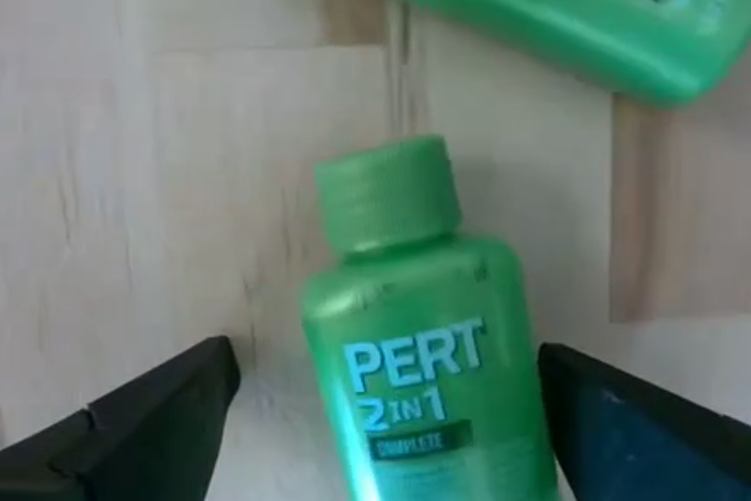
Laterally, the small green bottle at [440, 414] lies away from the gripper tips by 0.6 centimetres to the right.
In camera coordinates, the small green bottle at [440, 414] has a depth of 8.1 centimetres.
